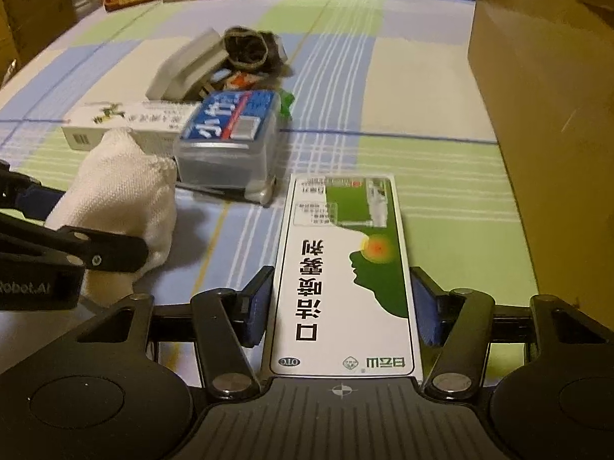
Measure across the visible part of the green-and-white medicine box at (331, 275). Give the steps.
Real size ~ 4.7 cm
Opposite edges: (274, 277), (409, 274)
Size in pixels = sqrt((409 - 274)**2 + (277 - 274)**2) = 135 px
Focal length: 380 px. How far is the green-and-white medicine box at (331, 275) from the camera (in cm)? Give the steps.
Depth = focal length * real size / size in pixels = 380 * 4.7 / 135 = 13.2 cm
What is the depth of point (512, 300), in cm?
17.6
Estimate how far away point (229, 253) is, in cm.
19.9
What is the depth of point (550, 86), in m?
0.169
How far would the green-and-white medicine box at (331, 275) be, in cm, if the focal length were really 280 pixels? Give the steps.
Depth = focal length * real size / size in pixels = 280 * 4.7 / 135 = 9.7 cm
